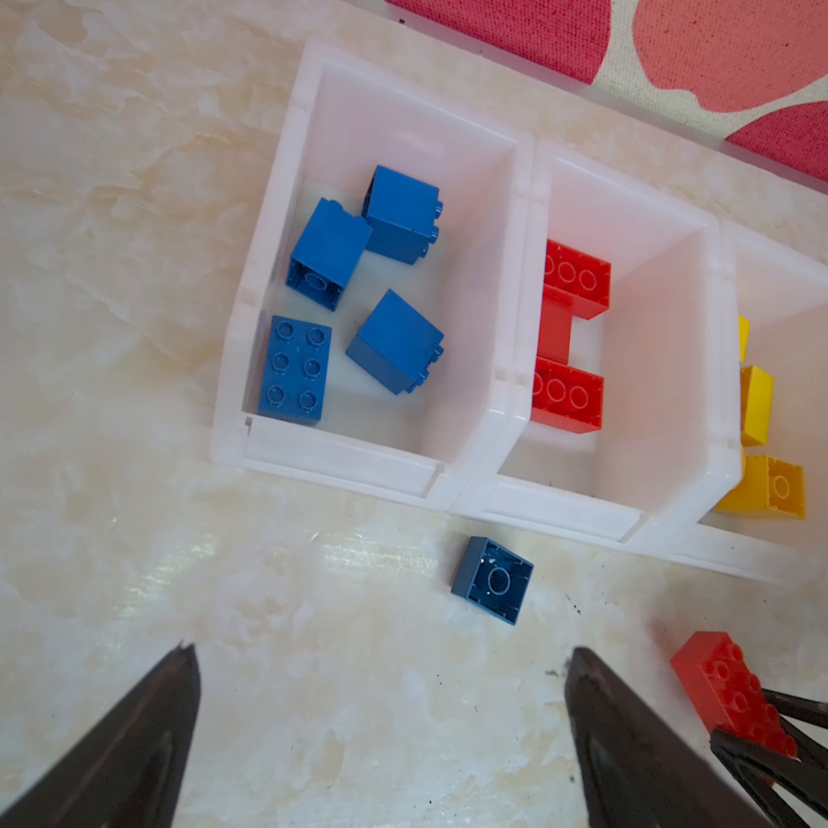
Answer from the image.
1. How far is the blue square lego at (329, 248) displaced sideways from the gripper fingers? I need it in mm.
28 millimeters left
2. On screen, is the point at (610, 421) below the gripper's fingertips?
no
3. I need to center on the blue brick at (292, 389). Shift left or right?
left
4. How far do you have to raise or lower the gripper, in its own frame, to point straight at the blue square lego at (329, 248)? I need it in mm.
48 millimeters up
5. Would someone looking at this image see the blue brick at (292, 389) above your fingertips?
yes
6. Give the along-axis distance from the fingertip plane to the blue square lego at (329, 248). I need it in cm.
18.7 centimeters
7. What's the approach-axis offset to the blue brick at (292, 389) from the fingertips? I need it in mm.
149 millimeters
